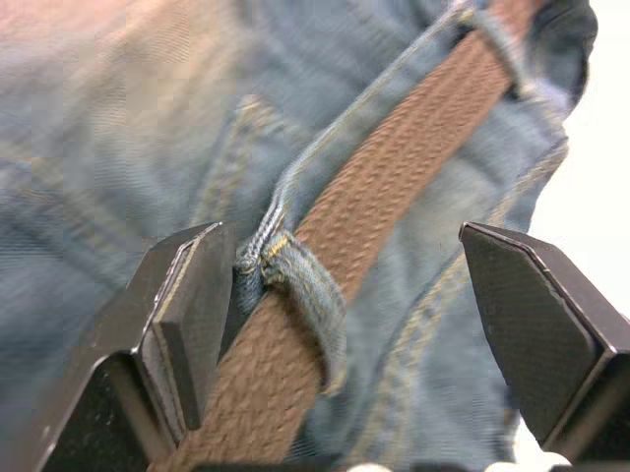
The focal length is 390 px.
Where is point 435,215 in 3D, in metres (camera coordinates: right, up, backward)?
(0.051, 0.008, -0.163)

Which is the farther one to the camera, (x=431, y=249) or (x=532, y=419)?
(x=431, y=249)

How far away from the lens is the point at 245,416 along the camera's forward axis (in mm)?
94

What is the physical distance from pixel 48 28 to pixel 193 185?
0.260 ft

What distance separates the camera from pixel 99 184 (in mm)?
125

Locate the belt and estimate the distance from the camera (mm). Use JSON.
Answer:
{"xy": [394, 176], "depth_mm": 140}

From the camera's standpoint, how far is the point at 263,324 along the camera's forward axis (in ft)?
0.334

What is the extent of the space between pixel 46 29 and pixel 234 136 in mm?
76

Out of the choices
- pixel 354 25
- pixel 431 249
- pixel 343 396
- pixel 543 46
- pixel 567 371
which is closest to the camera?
pixel 567 371

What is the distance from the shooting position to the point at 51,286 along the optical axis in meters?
0.107

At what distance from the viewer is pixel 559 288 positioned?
0.221ft

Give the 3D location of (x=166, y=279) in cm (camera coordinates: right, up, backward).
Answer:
(-2.7, -0.8, -7.1)

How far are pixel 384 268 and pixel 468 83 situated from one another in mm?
91

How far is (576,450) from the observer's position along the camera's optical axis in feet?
0.211

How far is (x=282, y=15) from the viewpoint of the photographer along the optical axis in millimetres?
184

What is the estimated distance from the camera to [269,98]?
168 mm

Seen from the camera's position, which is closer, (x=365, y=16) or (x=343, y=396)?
(x=343, y=396)

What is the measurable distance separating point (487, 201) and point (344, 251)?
0.290 ft
